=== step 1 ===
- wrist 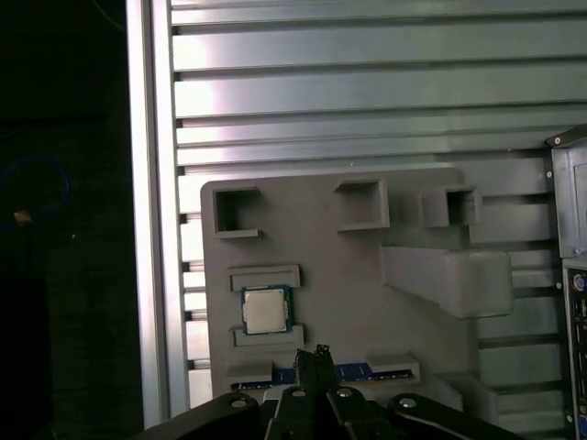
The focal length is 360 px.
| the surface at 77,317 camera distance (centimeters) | 111 |
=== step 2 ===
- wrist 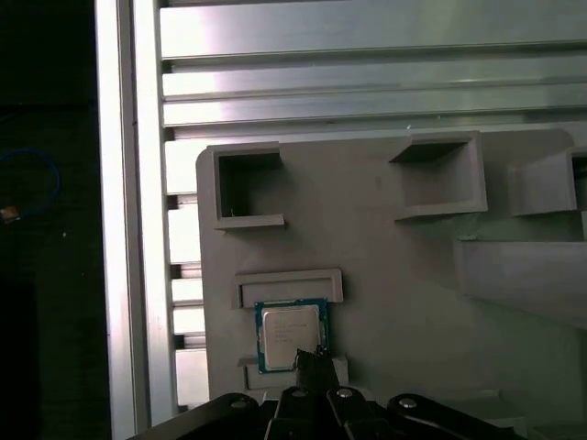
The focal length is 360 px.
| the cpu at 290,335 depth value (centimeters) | 19 |
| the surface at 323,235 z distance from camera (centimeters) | 20 |
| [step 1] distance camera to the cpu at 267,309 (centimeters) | 28 |
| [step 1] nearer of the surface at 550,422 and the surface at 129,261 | surface at 550,422 |
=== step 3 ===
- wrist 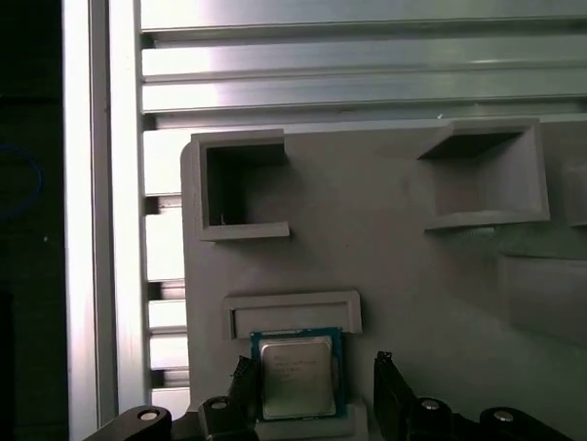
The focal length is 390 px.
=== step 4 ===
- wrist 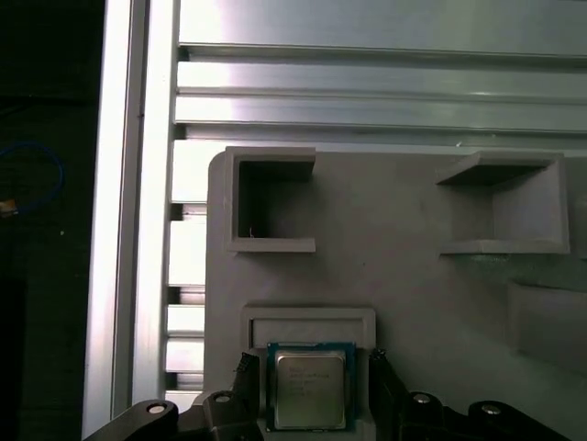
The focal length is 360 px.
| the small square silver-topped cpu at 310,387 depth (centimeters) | 15 |
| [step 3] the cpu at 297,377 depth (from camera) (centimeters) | 16 |
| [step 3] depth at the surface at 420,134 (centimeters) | 18 |
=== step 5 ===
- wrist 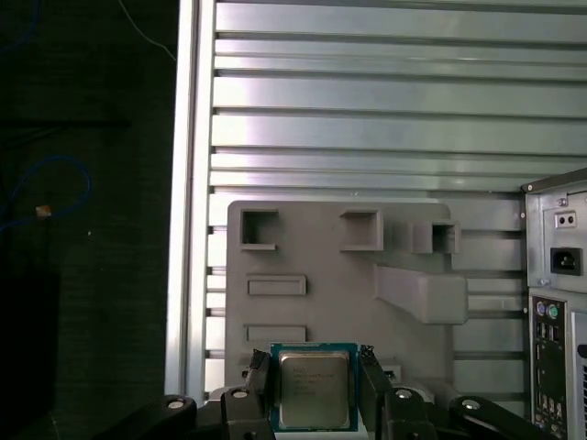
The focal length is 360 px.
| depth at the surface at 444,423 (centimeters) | 10 |
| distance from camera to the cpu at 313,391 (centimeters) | 14 |
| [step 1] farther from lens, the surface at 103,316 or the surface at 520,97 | surface at 103,316 |
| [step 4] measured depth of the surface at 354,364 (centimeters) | 15 |
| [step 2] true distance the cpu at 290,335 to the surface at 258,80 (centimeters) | 15 |
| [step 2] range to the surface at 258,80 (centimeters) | 21 |
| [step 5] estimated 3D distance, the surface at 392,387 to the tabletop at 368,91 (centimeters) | 32 |
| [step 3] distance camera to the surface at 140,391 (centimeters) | 18 |
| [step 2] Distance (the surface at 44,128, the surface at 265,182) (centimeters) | 114 |
